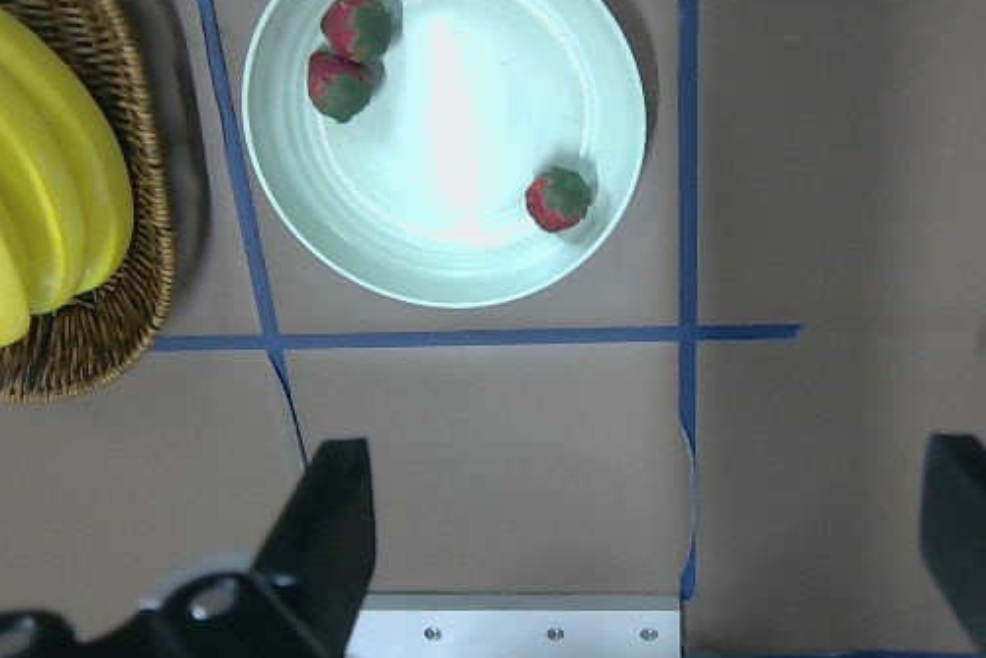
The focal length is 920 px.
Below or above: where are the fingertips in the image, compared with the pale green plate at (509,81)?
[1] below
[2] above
1
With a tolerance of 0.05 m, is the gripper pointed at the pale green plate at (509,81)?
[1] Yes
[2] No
2
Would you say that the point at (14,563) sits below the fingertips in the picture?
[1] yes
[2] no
1
